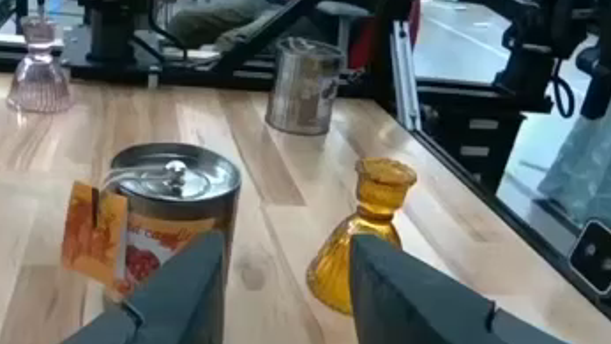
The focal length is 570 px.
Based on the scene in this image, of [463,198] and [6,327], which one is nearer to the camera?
[6,327]

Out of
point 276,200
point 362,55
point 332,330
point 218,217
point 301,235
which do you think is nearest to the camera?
point 218,217

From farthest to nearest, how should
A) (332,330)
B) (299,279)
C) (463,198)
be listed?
(463,198)
(299,279)
(332,330)

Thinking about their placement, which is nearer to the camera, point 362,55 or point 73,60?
point 73,60

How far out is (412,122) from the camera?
2.387 feet

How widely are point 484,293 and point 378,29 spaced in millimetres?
460

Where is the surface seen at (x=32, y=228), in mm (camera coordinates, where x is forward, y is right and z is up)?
(395, -198, -41)

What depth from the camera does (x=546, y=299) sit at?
438 millimetres

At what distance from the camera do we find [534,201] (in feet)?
6.39

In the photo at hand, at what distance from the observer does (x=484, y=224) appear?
0.53m

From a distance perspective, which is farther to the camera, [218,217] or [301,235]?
[301,235]

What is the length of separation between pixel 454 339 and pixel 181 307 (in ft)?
0.11

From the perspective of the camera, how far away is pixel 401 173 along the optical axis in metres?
0.37

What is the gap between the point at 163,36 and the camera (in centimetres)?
77.0

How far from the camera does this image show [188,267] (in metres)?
0.09

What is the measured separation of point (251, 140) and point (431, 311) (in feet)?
1.79

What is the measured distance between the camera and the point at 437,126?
2.702 ft

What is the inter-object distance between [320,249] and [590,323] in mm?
192

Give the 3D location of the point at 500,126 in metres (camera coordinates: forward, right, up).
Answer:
(0.853, 0.275, 0.066)

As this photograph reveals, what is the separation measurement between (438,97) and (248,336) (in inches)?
21.50

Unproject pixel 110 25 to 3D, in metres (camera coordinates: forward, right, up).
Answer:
(0.689, -0.244, 0.183)

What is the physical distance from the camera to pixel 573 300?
44.1cm

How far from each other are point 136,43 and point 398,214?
427 millimetres
